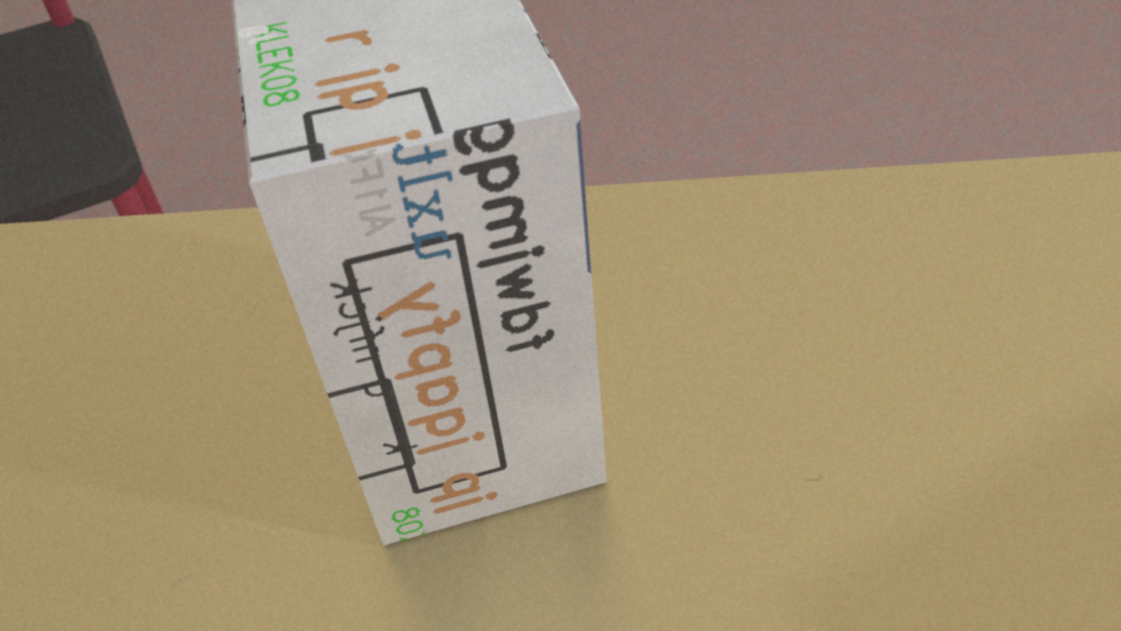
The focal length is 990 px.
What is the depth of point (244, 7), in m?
0.230
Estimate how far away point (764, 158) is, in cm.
174.1
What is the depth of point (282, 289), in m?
0.346
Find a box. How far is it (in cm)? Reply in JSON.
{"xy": [430, 245], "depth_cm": 20.4}
